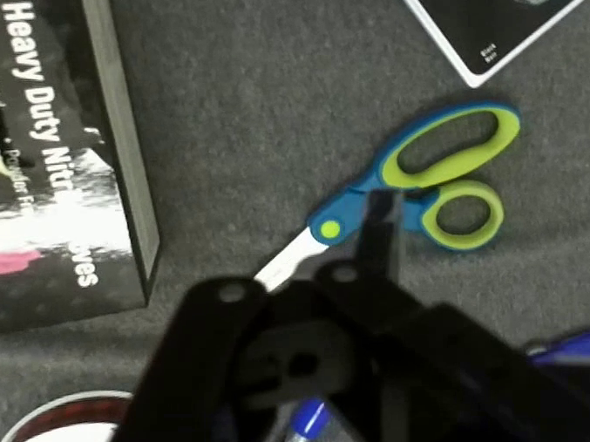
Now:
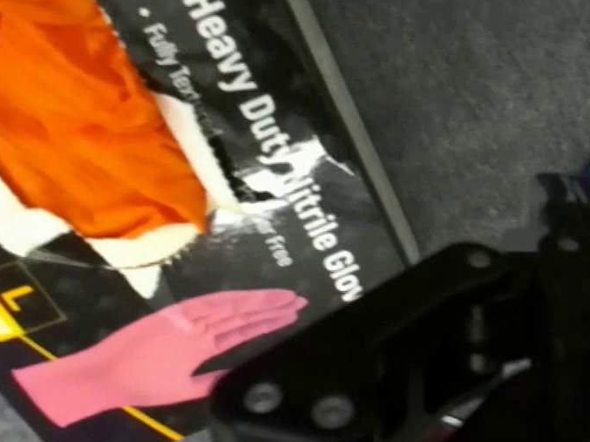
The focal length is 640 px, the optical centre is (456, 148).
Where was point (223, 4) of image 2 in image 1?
[33, 15]
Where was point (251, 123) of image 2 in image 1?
[31, 105]
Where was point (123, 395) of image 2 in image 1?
out of view
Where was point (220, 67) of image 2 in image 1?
[17, 59]
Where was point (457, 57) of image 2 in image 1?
[228, 100]
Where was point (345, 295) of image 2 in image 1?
[77, 257]
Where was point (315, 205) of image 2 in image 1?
[67, 178]
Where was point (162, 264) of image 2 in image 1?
out of view
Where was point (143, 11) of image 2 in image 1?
out of view
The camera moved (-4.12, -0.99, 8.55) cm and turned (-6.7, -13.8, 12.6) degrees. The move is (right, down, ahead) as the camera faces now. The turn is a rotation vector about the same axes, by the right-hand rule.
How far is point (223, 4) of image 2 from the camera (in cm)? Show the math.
Same point in image 1: (33, 15)
Lens distortion: small
Corrected for the turn = (33, 15) rotated by (6.7, 13.8, -12.6) degrees = (196, 28)
Disparity in x = 196 - 223 = -27 px
Pixels from centre = 196 - 456 = -260 px
Depth = (focal length * move right - pixels from centre * move ahead) / disparity = (640 * (-4.12) - (-260) * 8.55) / (-27) = (-2636.8 - (-2223)) / (-27) = -413.8 / (-27) = 15.3 cm
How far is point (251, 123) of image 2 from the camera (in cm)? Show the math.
Same point in image 1: (31, 105)
Lens distortion: small
Corrected for the turn = (31, 105) rotated by (6.7, 13.8, -12.6) degrees = (216, 107)
Disparity in x = 216 - 251 = -35 px
Pixels from centre = 216 - 456 = -240 px
Depth = (focal length * move right - pixels from centre * move ahead) / disparity = (640 * (-4.12) - (-240) * 8.55) / (-35) = (-2636.8 - (-2052)) / (-35) = -584.8 / (-35) = 16.7 cm
